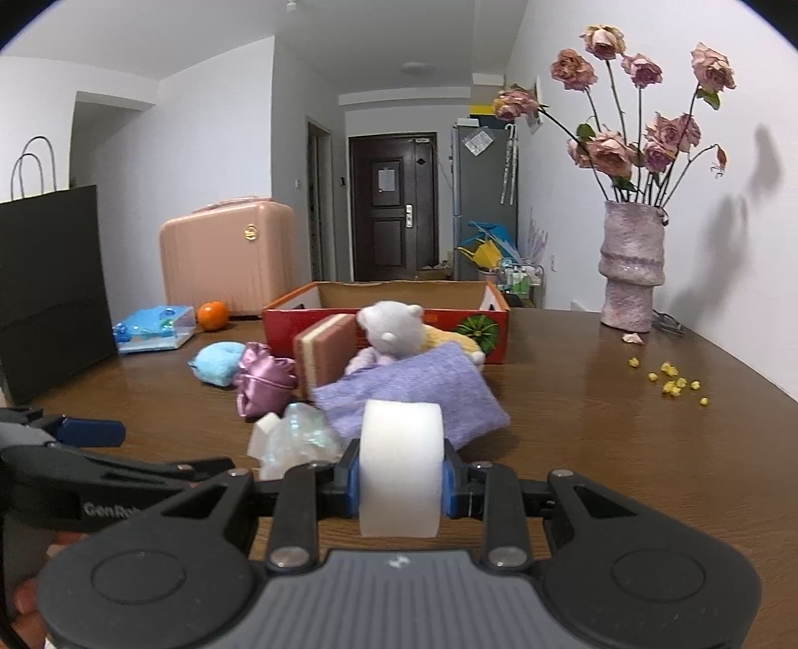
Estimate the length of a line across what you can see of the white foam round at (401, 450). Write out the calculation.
Actual size ≈ 4.9 cm
Endpoints: (400, 537), (402, 402)
Size in the image = √((402 - 400)² + (537 - 402)²) = 135 px
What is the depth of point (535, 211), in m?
2.26
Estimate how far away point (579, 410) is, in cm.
35.3
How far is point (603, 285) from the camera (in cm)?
121.5
